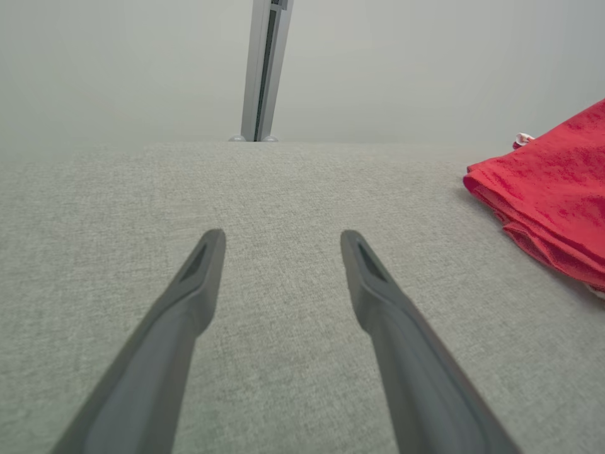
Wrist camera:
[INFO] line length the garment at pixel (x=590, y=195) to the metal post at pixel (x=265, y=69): 52.3cm
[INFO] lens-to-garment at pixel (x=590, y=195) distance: 22.6cm
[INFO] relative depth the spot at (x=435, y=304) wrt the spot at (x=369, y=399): 4.7cm
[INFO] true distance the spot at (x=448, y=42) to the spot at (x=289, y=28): 36.2cm
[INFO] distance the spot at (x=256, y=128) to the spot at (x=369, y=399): 58.7cm
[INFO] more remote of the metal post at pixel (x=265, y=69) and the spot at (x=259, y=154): the metal post at pixel (x=265, y=69)
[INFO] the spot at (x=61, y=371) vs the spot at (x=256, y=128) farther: the spot at (x=256, y=128)
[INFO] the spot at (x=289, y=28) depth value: 52.3cm
